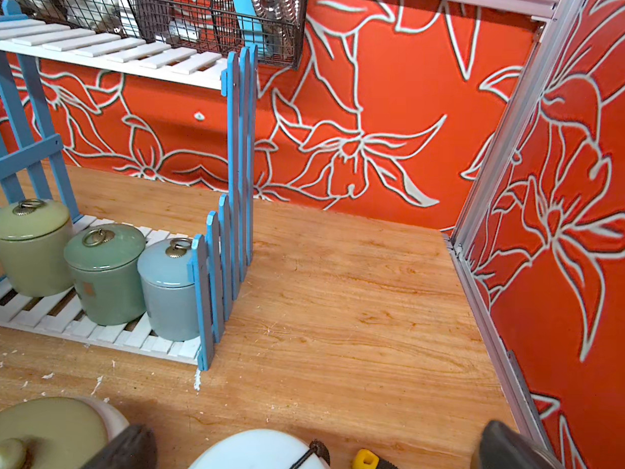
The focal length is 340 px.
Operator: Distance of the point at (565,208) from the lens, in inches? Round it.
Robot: ~18 in
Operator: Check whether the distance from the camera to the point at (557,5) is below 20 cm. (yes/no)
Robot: No
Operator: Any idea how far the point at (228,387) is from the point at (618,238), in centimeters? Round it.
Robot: ~47 cm
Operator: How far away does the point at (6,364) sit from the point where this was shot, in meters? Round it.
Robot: ~0.37 m
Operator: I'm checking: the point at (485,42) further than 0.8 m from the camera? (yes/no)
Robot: No
